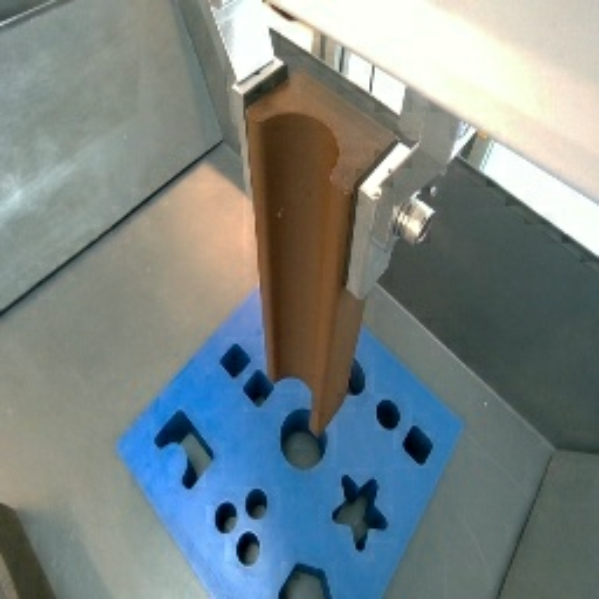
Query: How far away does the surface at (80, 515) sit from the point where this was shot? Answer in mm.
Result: 344 mm
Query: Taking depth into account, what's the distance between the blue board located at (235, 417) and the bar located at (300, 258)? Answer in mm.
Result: 212 mm
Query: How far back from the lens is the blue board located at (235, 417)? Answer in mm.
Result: 338 mm
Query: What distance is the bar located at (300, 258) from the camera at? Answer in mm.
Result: 158 mm
